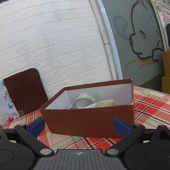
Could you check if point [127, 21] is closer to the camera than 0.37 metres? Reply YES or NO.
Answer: NO.
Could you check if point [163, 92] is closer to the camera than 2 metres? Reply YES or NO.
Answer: YES.
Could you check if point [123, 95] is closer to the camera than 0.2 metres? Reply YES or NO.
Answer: NO.
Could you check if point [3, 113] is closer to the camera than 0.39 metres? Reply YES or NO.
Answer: NO.
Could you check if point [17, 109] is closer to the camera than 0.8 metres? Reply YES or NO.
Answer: YES.
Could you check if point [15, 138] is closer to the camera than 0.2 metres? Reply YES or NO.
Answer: YES.
